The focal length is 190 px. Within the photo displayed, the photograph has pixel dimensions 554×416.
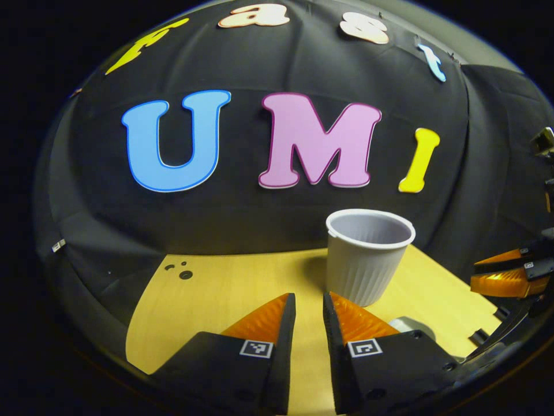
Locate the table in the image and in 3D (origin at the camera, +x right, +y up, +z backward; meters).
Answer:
(212, 300), at (-0.182, -0.273, -0.413)

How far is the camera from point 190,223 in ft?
1.695

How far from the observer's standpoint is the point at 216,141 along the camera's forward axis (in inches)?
16.43

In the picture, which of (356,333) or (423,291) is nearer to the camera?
(356,333)

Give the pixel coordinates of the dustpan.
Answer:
(411,325)

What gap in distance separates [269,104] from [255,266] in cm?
53.5

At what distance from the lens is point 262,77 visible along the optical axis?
361 millimetres

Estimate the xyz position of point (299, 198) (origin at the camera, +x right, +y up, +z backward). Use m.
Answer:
(0.065, 0.031, -0.529)

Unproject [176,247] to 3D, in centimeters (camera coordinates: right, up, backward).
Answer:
(-34.6, -14.6, -54.8)

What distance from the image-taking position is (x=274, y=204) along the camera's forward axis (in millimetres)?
527

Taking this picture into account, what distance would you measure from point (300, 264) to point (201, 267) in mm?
334

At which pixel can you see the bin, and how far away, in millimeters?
(369, 257), 296 millimeters

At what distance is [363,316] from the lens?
90 millimetres

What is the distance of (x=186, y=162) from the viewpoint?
1.395 ft

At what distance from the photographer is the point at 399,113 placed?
429 mm

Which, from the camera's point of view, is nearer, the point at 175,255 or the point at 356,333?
the point at 356,333

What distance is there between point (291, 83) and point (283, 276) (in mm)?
618

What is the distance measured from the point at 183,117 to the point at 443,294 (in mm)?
890

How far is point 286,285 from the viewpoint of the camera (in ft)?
1.589

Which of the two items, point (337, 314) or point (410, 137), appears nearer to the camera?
point (337, 314)
